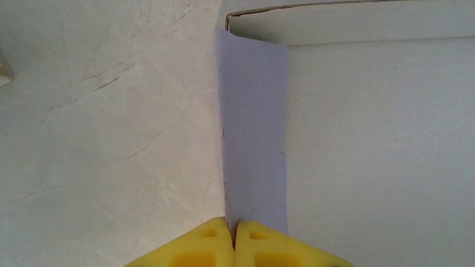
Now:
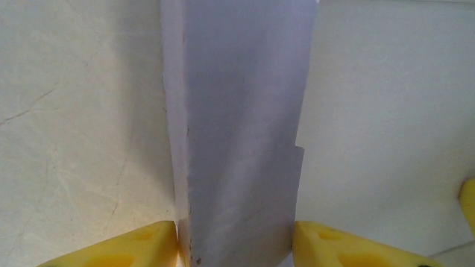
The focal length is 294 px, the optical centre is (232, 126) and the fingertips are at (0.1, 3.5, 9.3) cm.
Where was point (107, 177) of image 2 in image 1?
[195, 197]
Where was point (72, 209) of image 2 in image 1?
[171, 222]
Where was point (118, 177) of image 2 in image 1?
[203, 197]
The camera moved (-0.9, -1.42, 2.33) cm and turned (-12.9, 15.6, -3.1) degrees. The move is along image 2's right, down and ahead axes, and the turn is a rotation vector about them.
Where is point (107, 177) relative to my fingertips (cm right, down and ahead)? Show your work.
In image 1: (195, 197)
Lens distortion: small
With the camera's turn undone = (195, 197) rotated by (12.9, -15.6, 3.1) degrees = (108, 127)
Shift in y = 127 - 177 = -50 px
Pixels from centre = 127 - 126 = 1 px
Depth = (focal length · move down - pixels from centre · move ahead) / shift = (294 · (-1.42) - 1 · 2.33) / (-50) = (-417.48 - 2.33) / (-50) = -419.81 / (-50) = 8.4 cm
Right of the camera = (x - centre x) · depth / focal length = (107 - 232) · 8.4 / 294 = -3.6 cm
Down from the camera = (y - centre y) · depth / focal length = (177 - 126) · 8.4 / 294 = 1.5 cm
Offset = (right, down, depth) - fingertips = (-3.6, 1.5, 8.4) - (0.1, 3.5, 9.3) = (-3.7, -2.0, -0.9) cm
Between the fingers? no
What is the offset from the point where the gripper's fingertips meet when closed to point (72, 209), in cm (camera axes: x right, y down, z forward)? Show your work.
In image 1: (171, 222)
Lens distortion: small
With the camera's turn undone = (171, 222) rotated by (12.9, -15.6, 3.1) degrees = (81, 152)
Shift in y = 152 - 209 = -57 px
Pixels from centre = 152 - 126 = 26 px
Depth = (focal length · move down - pixels from centre · move ahead) / shift = (294 · (-1.42) - 26 · 2.33) / (-57) = (-417.48 - 60.58) / (-57) = -478.06 / (-57) = 8.4 cm
Right of the camera = (x - centre x) · depth / focal length = (72 - 232) · 8.4 / 294 = -4.6 cm
Down from the camera = (y - centre y) · depth / focal length = (209 - 126) · 8.4 / 294 = 2.4 cm
Offset = (right, down, depth) - fingertips = (-4.6, 2.4, 8.4) - (0.1, 3.5, 9.3) = (-4.7, -1.1, -0.9) cm
Between the fingers? maybe
